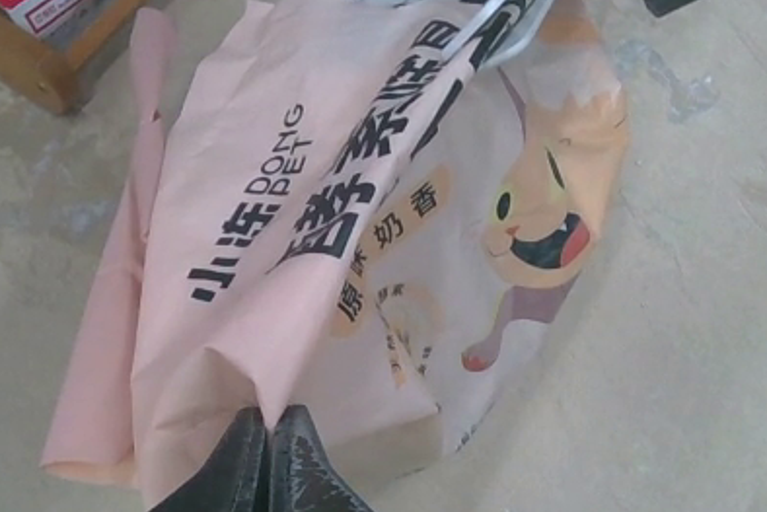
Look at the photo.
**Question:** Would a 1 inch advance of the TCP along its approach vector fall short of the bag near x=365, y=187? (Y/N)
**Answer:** Y

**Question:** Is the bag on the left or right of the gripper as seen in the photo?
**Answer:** right

